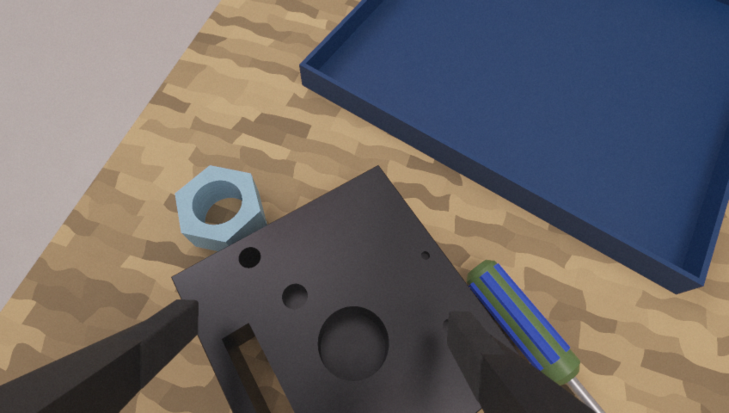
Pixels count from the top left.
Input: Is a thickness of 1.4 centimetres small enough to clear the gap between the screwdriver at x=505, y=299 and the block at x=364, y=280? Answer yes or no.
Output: no
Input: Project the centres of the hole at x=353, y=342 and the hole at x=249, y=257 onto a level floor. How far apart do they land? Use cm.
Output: 5.9
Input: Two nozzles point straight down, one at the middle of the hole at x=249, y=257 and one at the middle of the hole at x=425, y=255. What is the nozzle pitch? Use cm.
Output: 8.0
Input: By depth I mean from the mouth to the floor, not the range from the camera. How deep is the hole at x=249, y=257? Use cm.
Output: 1.5
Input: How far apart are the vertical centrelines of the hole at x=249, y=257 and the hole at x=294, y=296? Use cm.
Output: 2.8
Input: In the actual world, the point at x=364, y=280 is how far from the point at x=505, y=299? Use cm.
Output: 6.7
